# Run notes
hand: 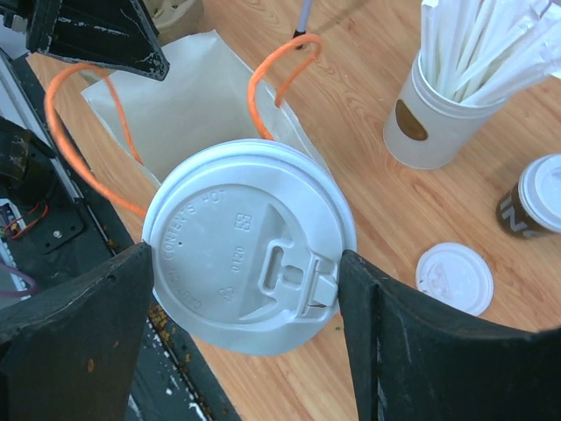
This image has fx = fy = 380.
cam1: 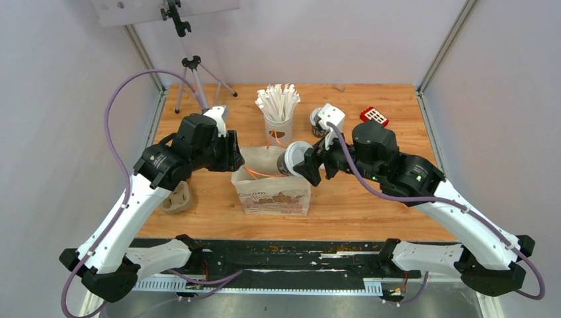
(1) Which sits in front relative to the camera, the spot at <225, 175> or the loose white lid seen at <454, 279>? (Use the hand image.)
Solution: the spot at <225, 175>
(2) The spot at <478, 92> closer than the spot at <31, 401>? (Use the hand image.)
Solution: no
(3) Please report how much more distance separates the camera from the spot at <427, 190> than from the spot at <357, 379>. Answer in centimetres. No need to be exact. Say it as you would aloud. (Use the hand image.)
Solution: forty centimetres
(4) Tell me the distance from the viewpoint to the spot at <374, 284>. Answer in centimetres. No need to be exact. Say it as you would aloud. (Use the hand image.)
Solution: ten centimetres
